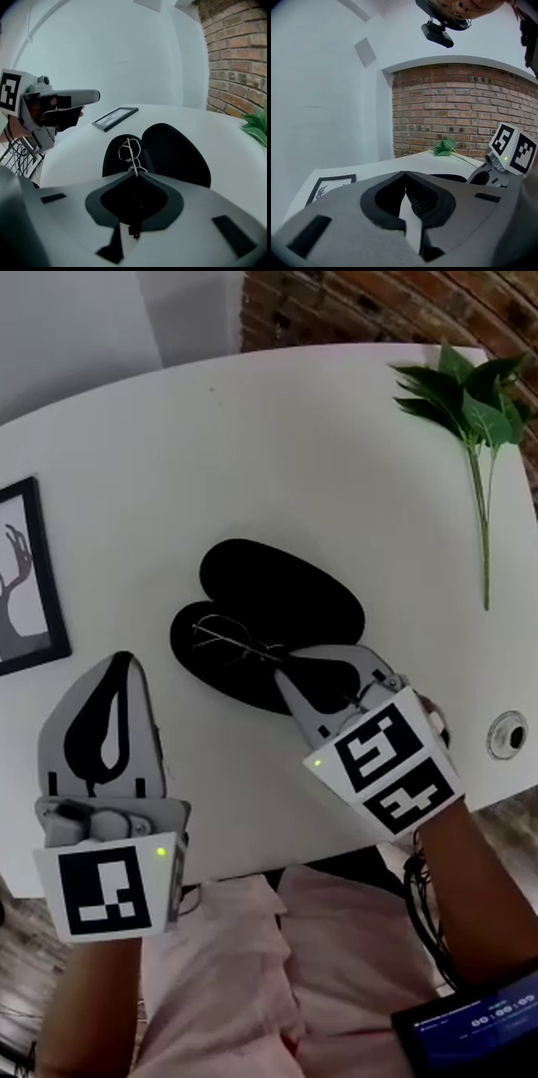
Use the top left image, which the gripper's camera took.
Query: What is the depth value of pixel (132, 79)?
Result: ~54.5 centimetres
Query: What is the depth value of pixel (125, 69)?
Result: ~49.8 centimetres
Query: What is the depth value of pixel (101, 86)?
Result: ~57.8 centimetres
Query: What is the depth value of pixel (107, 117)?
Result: ~39.0 centimetres
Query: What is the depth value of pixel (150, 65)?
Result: ~46.9 centimetres
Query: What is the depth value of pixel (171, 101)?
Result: ~61.5 centimetres
